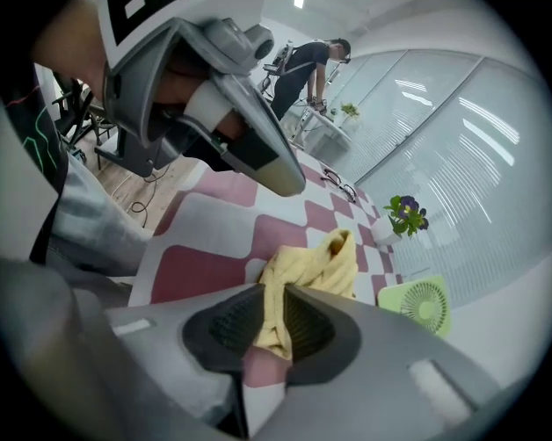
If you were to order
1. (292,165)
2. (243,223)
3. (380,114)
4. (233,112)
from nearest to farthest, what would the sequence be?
(233,112)
(292,165)
(243,223)
(380,114)

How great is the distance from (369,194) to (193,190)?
1179 millimetres

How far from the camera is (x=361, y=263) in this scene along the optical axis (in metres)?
0.24

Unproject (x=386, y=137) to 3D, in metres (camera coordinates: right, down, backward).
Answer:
(0.965, -0.720, -0.839)

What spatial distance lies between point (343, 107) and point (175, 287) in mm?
1910

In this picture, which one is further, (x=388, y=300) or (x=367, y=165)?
(x=367, y=165)

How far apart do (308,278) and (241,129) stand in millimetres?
122

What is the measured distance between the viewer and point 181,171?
95.1 centimetres

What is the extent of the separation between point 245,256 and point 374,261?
305 mm

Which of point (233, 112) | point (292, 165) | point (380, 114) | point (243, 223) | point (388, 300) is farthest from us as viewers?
point (380, 114)

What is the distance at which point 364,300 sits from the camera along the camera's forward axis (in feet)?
0.64

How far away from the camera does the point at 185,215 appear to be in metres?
0.13

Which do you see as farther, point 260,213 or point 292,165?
point 260,213

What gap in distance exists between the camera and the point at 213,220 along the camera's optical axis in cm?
14.5

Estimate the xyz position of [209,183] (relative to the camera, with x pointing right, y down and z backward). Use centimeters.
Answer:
(-9.1, -5.1, -16.7)

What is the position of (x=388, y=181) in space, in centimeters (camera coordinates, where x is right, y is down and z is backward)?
(83.8, -28.8, -79.5)

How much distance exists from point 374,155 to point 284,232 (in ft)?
4.22

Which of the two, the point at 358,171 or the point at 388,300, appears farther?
the point at 358,171

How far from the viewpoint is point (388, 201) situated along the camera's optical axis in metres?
0.77

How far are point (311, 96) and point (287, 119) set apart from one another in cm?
188.1

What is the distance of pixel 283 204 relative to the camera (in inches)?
8.41

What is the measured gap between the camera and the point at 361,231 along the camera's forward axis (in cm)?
30.7

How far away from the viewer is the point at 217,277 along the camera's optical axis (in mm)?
118
